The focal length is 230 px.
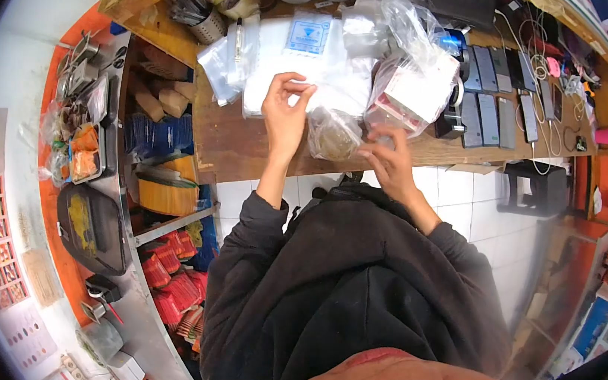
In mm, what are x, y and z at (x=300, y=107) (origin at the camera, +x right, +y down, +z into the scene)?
(-6, -125, 336)

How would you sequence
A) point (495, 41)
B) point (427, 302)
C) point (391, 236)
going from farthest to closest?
point (495, 41)
point (391, 236)
point (427, 302)

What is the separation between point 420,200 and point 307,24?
0.536 metres

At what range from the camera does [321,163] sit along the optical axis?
592 millimetres

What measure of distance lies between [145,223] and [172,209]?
0.487 metres

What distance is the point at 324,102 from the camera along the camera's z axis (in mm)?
568

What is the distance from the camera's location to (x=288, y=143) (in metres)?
0.338

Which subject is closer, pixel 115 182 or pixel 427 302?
pixel 427 302

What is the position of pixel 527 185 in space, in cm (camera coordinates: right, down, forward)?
(191.9, -1.2, 126.9)

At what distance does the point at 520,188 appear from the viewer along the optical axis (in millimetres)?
1316

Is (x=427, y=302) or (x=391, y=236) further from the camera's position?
(x=391, y=236)

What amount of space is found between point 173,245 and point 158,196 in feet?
1.014

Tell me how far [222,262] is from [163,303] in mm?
1089

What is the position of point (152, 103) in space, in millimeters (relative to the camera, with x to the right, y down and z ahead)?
(-960, -525, 1141)

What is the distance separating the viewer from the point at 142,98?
3.751ft

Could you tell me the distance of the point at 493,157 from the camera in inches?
20.72

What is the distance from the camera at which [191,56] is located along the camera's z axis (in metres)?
0.568

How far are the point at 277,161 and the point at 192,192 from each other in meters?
1.101

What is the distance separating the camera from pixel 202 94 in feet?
1.942

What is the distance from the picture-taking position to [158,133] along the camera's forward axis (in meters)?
1.151

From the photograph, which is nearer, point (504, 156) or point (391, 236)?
point (391, 236)

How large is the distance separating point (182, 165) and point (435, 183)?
1.602m

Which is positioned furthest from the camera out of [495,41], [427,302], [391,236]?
[495,41]
